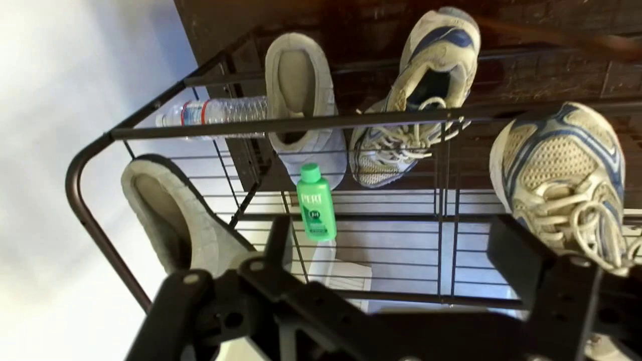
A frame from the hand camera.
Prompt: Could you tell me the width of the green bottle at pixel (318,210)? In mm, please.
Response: 39 mm or so.

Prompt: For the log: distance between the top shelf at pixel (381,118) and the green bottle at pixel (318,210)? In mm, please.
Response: Best guess: 130 mm.

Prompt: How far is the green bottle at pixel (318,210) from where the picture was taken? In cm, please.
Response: The depth is 42.7 cm.

